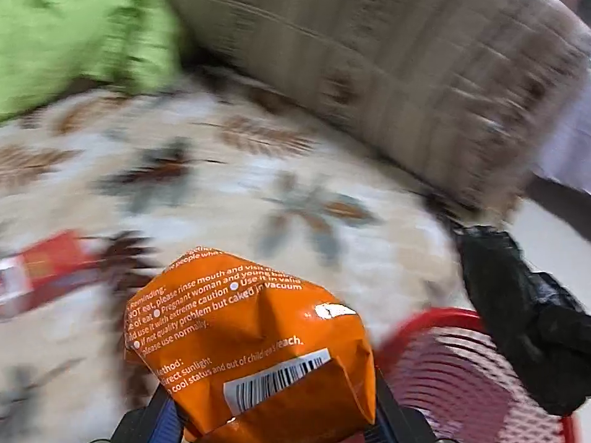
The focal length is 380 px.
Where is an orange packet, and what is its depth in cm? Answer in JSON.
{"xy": [267, 365], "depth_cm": 8.7}
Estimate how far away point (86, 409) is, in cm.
21.1
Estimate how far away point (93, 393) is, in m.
0.220
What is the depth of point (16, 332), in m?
0.238
